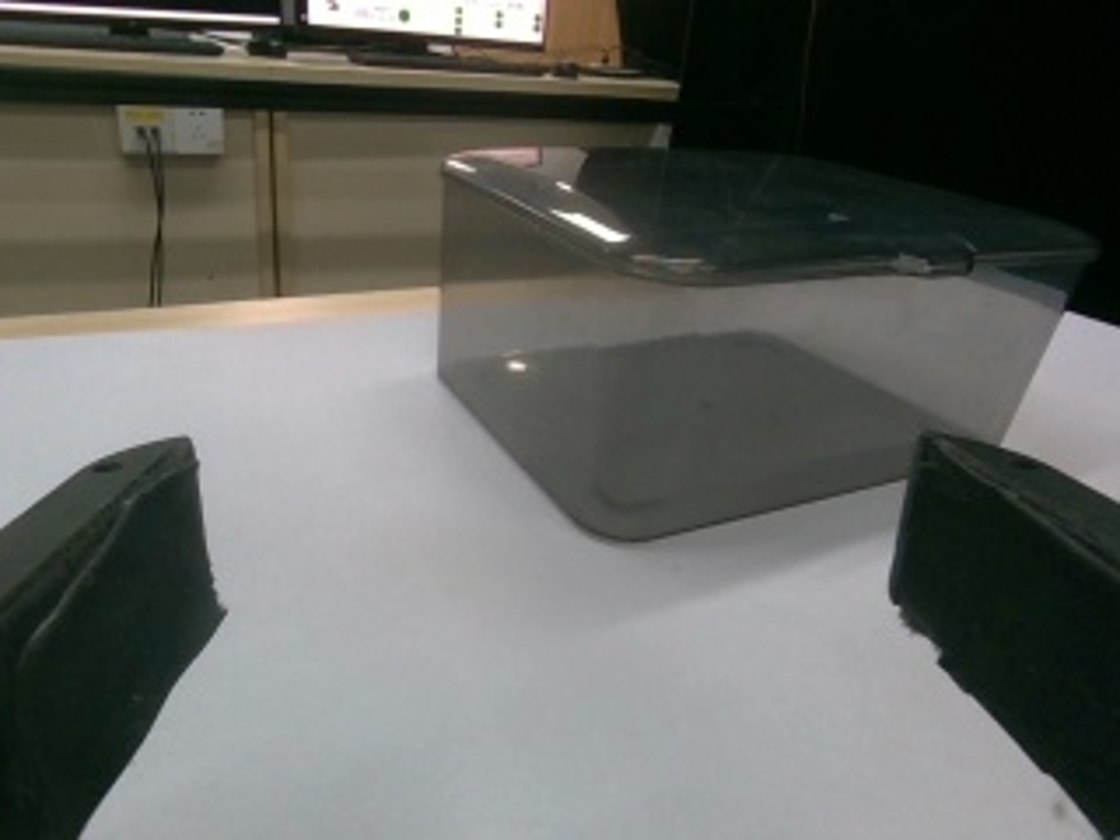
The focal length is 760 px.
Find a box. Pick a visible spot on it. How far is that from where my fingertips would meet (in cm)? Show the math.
Where the fingertips would meet: at (538, 471), depth: about 11.4 cm
Box: at (729, 330), depth: about 23.4 cm
Ahead = object depth - fingertip depth = 23.4 - 11.4 = 12.0 cm
Right of the fingertips: about 6.9 cm
Down from the fingertips: about -3.5 cm
Straight-line distance = sqrt(ahead^2 + right^2 + down^2) = sqrt(12.0^2 + 6.9^2 + (-3.5)^2) = 14.3 cm
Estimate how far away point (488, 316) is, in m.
0.311
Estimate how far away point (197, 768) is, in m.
0.175
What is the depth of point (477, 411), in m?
0.335
